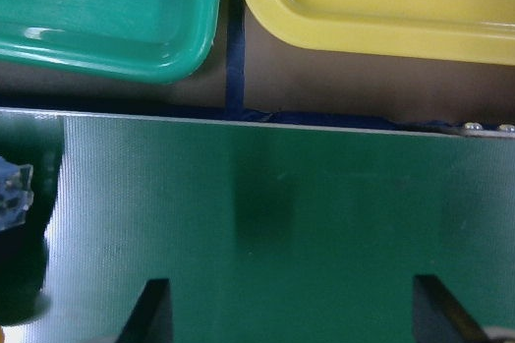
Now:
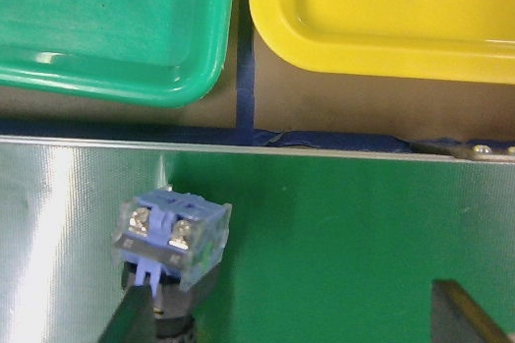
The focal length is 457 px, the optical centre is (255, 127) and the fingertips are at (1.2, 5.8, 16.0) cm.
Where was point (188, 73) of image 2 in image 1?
[177, 49]
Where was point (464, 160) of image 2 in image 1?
[455, 136]
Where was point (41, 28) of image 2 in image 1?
[28, 2]
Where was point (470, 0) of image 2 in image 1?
out of view
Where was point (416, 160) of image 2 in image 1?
[407, 135]
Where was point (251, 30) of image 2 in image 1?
[242, 8]
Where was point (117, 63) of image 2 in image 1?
[105, 39]
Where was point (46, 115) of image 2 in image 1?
[31, 91]
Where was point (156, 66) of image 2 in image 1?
[145, 42]
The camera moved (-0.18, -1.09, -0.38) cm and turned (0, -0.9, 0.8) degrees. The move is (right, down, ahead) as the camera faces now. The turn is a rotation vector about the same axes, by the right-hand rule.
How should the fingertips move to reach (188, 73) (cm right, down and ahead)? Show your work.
Same point in image 1: (177, 49)
Lens distortion: small
Corrected for the turn = (177, 49) rotated by (0, 0.9, -0.8) degrees = (183, 50)
Disparity in y = 50 - 73 = -23 px
Pixels from centre = 50 - 127 = -77 px
Depth = (focal length × move down - pixels from centre × move ahead) / disparity = (457 × (-1.09) - (-77) × (-0.38)) / (-23) = (-498.13 - 29.26) / (-23) = -527.39 / (-23) = 22.9 cm
Right of the camera = (x - centre x) × depth / focal length = (188 - 255) × 22.9 / 457 = -3.4 cm
Down from the camera = (y - centre y) × depth / focal length = (73 - 127) × 22.9 / 457 = -2.7 cm
Offset = (right, down, depth) - fingertips = (-3.4, -2.7, 22.9) - (1.2, 5.8, 16.0) = (-4.6, -8.5, 6.9) cm
Between the fingers? no
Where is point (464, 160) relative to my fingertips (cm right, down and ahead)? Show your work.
Same point in image 1: (455, 136)
Lens distortion: small
Corrected for the turn = (455, 136) rotated by (0, 0.9, -0.8) degrees = (464, 133)
Disparity in y = 133 - 160 = -27 px
Pixels from centre = 133 - 127 = 6 px
Depth = (focal length × move down - pixels from centre × move ahead) / disparity = (457 × (-1.09) - 6 × (-0.38)) / (-27) = (-498.13 - (-2.28)) / (-27) = -495.85 / (-27) = 18.4 cm
Right of the camera = (x - centre x) × depth / focal length = (464 - 255) × 18.4 / 457 = 8.4 cm
Down from the camera = (y - centre y) × depth / focal length = (160 - 127) × 18.4 / 457 = 1.3 cm
Offset = (right, down, depth) - fingertips = (8.4, 1.3, 18.4) - (1.2, 5.8, 16.0) = (7.2, -4.5, 2.4) cm
Between the fingers? no
